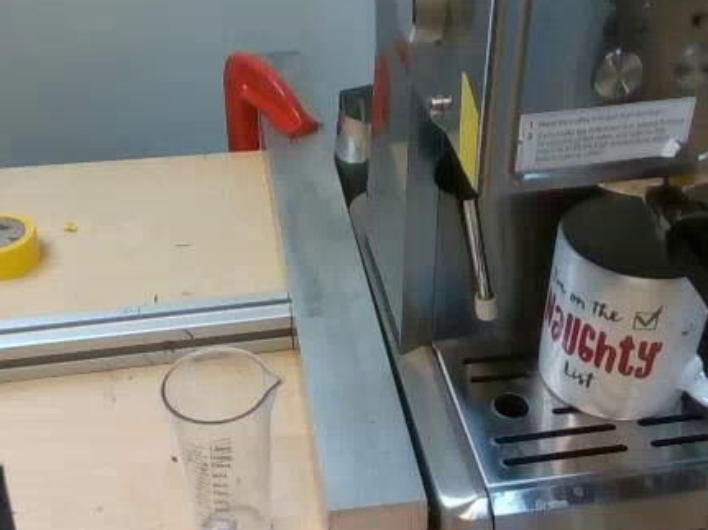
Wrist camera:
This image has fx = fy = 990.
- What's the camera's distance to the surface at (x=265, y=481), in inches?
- About 19.9in
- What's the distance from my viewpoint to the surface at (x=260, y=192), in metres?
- About 0.821m
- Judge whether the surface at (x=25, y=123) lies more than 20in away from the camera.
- Yes
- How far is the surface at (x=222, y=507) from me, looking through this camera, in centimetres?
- About 49.4cm
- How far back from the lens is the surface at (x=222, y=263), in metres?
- About 0.741m
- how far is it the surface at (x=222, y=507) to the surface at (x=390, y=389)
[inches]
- About 4.7in
